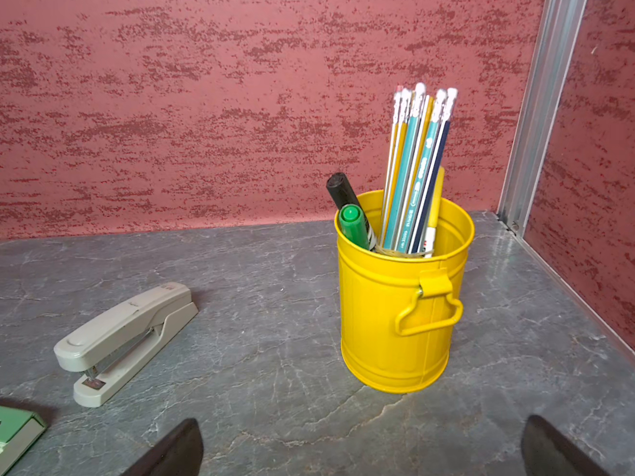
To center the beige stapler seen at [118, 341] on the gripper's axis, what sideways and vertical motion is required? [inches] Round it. It's 7 in to the left and 3 in down.
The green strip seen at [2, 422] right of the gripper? Nope.
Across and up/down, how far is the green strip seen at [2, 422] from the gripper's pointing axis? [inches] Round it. The in-plane displacement from the gripper axis to the green strip seen at [2, 422] amounts to 9 in to the left and 4 in down.
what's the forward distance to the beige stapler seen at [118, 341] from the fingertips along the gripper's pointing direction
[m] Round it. I'd say 0.13 m.
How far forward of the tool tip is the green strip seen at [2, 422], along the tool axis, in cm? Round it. Around 8 cm forward.
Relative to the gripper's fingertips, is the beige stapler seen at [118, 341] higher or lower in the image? The beige stapler seen at [118, 341] is higher in the image.
